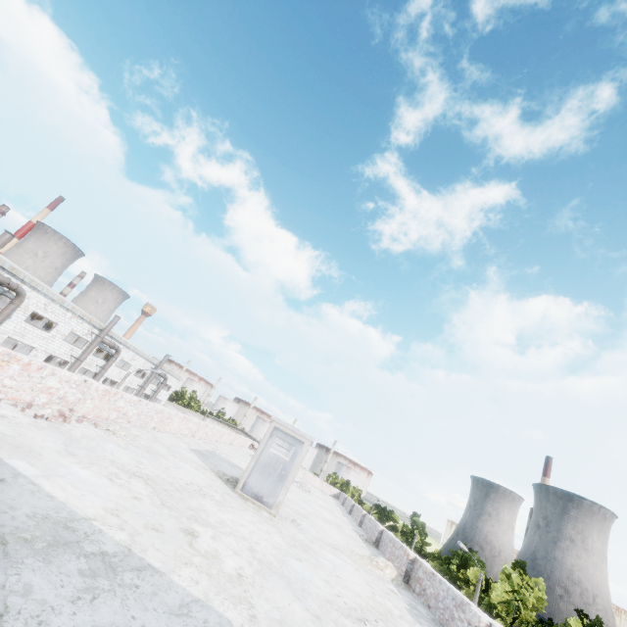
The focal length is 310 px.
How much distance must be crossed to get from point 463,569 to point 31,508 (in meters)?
46.8

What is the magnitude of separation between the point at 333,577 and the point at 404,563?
5361 millimetres

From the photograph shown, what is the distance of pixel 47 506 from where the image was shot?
337cm

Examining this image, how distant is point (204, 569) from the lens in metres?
3.91

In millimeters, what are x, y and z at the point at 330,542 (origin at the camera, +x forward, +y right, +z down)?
(9641, 527, 7035)

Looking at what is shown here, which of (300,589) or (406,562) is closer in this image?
(300,589)

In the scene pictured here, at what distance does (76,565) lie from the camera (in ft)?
9.10

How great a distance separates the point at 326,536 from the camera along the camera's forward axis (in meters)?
10.2

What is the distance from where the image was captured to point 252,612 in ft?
11.7

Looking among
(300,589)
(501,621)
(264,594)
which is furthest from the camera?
(501,621)

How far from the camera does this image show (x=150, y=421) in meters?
11.2

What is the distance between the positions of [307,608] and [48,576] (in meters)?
3.49

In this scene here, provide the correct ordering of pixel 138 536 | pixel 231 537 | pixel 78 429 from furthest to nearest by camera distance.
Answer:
pixel 78 429 → pixel 231 537 → pixel 138 536

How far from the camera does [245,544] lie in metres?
5.53

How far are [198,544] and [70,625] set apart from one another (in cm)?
258

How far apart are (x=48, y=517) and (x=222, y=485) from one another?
646 cm

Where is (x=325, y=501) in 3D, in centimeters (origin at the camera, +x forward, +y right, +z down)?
(2206, 86, 1320)

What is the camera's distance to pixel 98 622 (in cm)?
233

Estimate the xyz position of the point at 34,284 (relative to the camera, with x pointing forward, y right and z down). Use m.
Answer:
(24.69, -21.95, -2.28)

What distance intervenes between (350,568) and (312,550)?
47.9 inches

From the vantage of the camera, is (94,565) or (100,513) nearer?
(94,565)

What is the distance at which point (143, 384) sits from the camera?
4481 centimetres

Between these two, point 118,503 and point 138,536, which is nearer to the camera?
point 138,536
